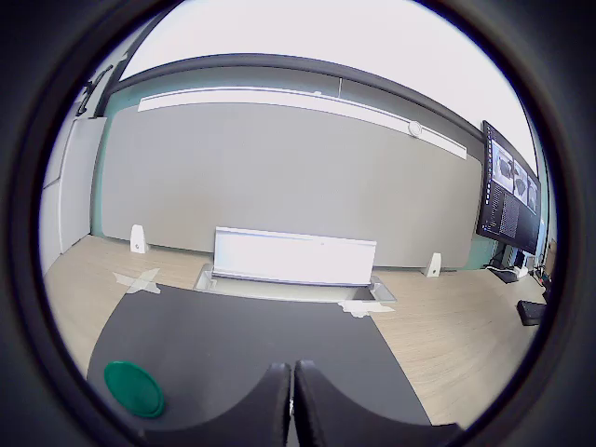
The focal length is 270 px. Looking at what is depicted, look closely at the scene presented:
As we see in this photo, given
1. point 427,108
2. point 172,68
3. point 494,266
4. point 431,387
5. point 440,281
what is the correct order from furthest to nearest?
point 494,266 > point 440,281 > point 427,108 > point 172,68 > point 431,387

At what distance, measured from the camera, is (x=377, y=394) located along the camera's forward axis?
212mm

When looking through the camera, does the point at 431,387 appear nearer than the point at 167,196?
Yes

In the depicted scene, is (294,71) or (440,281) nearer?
(294,71)

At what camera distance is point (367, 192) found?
494 mm

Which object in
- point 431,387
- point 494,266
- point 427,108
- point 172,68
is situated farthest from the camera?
point 494,266

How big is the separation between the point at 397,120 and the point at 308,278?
1.214 ft

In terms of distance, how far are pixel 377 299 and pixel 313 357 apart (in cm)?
22.5

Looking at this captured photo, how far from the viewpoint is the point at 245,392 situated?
0.661 feet

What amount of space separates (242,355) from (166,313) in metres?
0.13

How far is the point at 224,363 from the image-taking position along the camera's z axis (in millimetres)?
239

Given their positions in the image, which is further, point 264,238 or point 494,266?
point 494,266

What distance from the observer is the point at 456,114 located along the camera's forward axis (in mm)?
467

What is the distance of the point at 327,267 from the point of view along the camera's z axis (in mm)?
509

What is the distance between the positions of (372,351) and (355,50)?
0.55 meters

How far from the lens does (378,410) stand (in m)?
0.18

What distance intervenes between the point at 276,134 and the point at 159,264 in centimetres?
32.4

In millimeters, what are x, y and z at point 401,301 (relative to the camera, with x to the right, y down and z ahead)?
(186, 130, 438)

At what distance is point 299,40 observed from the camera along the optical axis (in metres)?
0.38

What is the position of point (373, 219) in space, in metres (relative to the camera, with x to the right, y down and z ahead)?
(0.145, -0.023, 0.513)

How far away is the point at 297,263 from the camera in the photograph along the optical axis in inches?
19.60

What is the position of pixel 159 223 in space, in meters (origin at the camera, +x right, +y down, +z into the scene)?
(-0.281, -0.016, 0.454)

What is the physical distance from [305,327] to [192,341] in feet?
0.52
